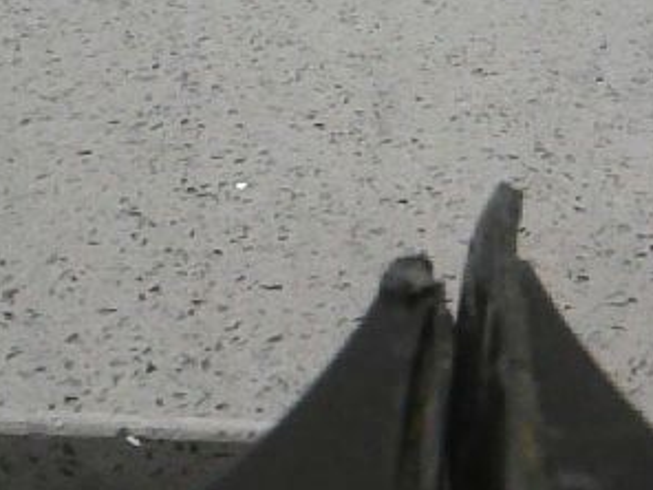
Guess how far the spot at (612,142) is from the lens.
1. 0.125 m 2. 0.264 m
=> 2
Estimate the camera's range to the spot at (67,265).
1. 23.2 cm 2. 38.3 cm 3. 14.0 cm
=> 1
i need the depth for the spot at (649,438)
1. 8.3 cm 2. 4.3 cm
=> 1
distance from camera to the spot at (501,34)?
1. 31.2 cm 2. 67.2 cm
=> 1
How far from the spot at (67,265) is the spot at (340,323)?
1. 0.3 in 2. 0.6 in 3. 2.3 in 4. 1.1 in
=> 3
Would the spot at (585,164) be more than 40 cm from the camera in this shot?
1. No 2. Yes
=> 1
